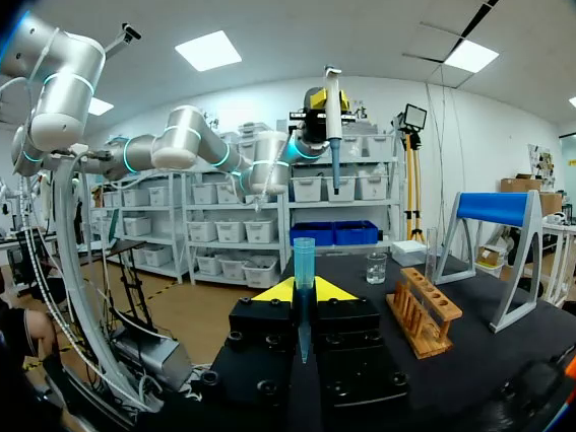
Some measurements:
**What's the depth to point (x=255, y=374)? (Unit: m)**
0.060 m

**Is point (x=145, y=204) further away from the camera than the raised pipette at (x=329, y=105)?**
yep

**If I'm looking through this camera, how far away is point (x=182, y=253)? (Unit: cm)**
254.2 cm

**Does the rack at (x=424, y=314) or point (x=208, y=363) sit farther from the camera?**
point (x=208, y=363)

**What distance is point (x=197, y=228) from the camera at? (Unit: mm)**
2264 mm

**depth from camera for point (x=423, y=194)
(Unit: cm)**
233.2 cm

